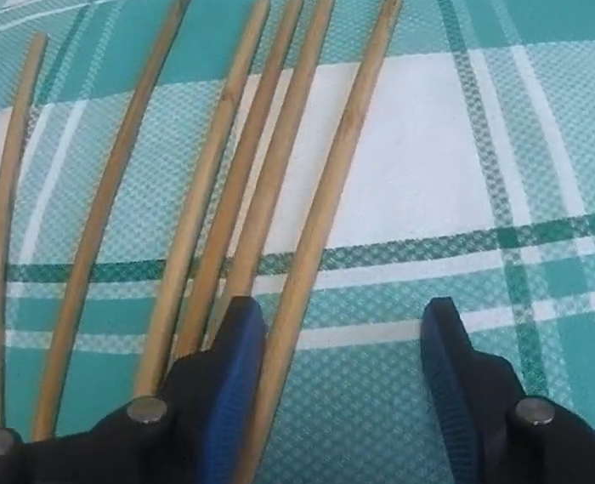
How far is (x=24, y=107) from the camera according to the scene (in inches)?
7.51

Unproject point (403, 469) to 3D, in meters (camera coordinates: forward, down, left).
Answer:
(0.108, 0.051, -0.022)

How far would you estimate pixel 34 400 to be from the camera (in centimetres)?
12.8

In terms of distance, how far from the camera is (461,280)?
12.8cm

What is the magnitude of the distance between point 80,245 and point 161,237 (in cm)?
2.7

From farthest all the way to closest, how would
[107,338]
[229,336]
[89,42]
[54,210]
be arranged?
[89,42] > [54,210] > [107,338] > [229,336]

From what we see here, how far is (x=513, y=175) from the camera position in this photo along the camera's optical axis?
14.0 cm

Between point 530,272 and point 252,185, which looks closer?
point 530,272

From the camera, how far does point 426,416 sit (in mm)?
113

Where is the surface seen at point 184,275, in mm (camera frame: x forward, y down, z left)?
(138, 9, 30)

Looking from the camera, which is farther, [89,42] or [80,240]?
[89,42]

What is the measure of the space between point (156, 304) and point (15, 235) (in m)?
0.066

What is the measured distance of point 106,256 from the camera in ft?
0.488

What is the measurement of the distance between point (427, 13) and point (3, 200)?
0.562ft

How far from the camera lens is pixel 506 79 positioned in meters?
0.159

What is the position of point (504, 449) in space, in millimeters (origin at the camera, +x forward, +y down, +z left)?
(70, 32, -30)

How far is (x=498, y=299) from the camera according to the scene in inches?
4.86

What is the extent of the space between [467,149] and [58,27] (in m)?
0.198

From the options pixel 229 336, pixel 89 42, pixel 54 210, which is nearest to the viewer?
pixel 229 336

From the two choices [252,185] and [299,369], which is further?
[252,185]

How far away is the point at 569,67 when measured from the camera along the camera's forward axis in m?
0.157

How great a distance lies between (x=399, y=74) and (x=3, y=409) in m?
0.163

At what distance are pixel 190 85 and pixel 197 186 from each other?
51mm
